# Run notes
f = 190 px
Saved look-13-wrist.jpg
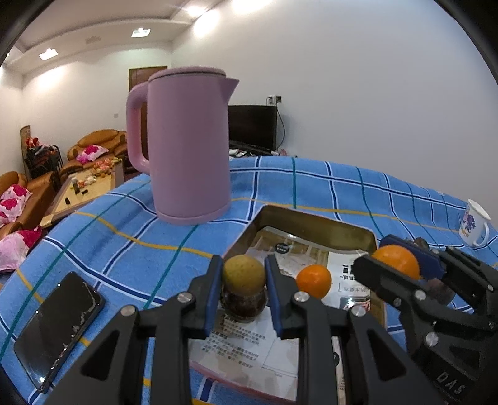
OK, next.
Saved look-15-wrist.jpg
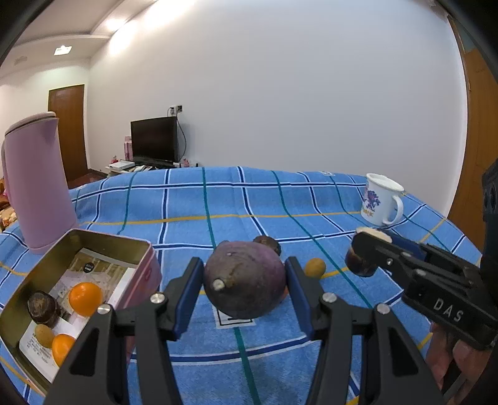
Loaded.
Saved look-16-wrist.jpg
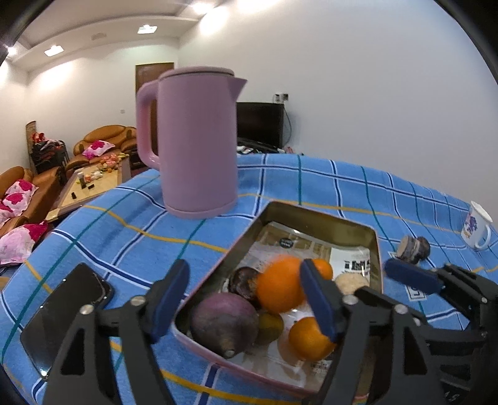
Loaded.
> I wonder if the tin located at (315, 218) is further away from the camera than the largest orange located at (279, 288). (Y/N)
Y.
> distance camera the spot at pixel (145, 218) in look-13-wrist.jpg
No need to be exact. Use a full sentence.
By my estimate, the spot at pixel (145, 218) in look-13-wrist.jpg is 28 cm from the camera.
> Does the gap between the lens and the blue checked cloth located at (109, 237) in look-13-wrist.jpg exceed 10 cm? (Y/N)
Y.
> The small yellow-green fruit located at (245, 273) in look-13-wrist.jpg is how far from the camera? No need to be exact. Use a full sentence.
The camera is separated from the small yellow-green fruit located at (245, 273) in look-13-wrist.jpg by 10 cm.
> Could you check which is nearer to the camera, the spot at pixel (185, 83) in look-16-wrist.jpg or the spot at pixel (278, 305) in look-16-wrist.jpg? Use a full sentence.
Depth-wise, of the spot at pixel (185, 83) in look-16-wrist.jpg and the spot at pixel (278, 305) in look-16-wrist.jpg, the nearer is the spot at pixel (278, 305) in look-16-wrist.jpg.
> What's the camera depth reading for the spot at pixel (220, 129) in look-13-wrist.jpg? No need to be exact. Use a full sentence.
In camera coordinates, the spot at pixel (220, 129) in look-13-wrist.jpg has a depth of 25 cm.
